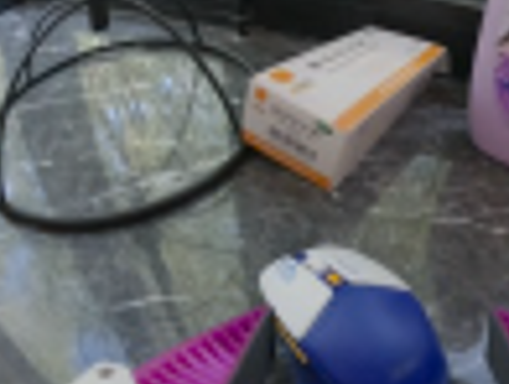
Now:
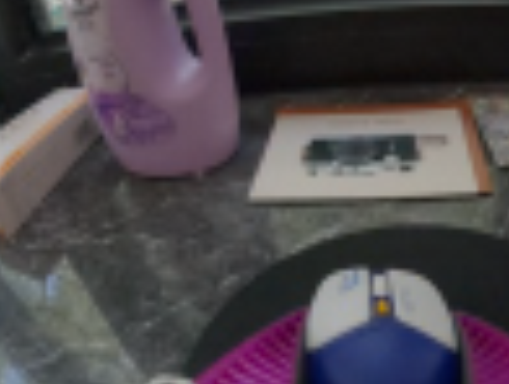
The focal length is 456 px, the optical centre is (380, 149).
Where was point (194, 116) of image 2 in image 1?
out of view
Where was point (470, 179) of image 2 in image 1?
out of view
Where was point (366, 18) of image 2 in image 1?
out of view
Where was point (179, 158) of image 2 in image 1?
out of view
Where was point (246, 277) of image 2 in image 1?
out of view
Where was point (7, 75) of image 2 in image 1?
out of view
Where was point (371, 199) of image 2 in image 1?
out of view
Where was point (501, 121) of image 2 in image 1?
out of view
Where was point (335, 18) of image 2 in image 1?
out of view
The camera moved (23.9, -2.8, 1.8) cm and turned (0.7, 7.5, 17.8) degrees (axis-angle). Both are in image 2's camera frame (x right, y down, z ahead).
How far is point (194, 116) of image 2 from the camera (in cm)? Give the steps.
In image 1: out of view, so can't triangulate
Depth ≈ 30.0 cm
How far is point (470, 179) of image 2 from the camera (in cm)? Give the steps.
In image 1: out of view, so can't triangulate
Depth ≈ 30.3 cm
